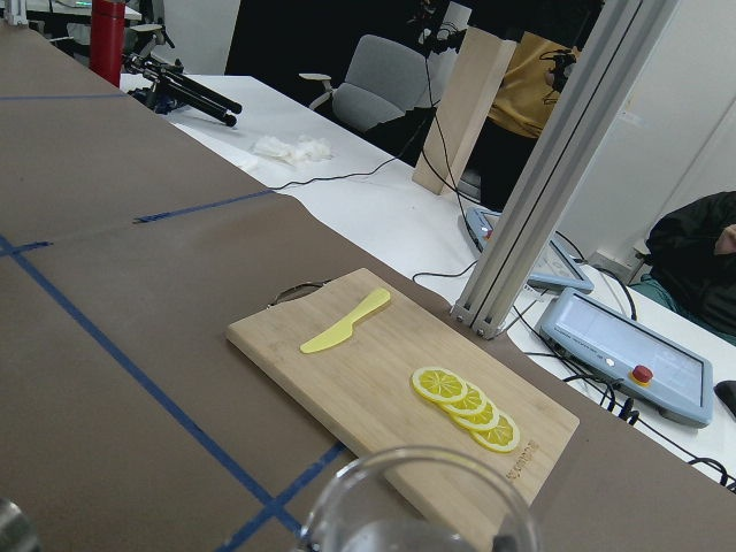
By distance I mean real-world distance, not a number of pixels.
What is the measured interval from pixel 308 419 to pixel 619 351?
659mm

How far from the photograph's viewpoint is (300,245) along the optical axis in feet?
2.49

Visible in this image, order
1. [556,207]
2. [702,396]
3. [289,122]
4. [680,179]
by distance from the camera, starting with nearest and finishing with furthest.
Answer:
1. [556,207]
2. [702,396]
3. [289,122]
4. [680,179]

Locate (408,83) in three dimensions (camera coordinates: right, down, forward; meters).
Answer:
(0.178, -0.865, 2.411)

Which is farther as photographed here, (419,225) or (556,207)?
(419,225)

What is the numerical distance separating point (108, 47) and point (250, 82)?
1.999 ft

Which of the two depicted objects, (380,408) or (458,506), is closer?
(458,506)

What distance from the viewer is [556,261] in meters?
1.17

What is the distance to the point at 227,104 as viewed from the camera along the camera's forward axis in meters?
1.29

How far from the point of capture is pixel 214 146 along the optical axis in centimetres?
119.2

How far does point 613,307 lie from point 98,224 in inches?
38.17

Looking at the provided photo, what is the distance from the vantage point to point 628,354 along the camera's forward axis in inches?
36.79

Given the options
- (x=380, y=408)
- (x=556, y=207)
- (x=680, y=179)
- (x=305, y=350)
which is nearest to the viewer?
(x=380, y=408)

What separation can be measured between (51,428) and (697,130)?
2.39 metres

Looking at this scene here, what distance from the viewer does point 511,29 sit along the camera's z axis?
117.6cm

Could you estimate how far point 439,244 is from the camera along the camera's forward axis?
44.98 inches

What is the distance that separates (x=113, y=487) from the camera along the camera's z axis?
1.293ft

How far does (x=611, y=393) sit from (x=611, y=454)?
0.701 ft

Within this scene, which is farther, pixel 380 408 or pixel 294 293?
pixel 294 293

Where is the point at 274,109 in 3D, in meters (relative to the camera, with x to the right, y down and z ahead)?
(-0.276, -0.477, 1.543)

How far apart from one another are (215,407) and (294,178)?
0.79 meters

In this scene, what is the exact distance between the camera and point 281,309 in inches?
23.43

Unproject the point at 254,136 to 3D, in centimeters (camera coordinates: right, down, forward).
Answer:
(-28.7, -34.5, 133.1)
